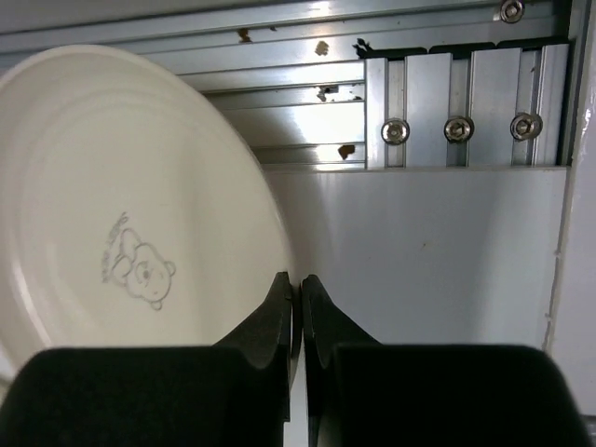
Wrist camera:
Question: How wide is the faint outline bear @ (140,270), so I know how far to open the claw? Say it as you would aloud.
Answer: Three centimetres.

Question: Camera distance of the faint outline bear @ (140,270)? Say it as you would aloud.
Answer: Twenty centimetres.

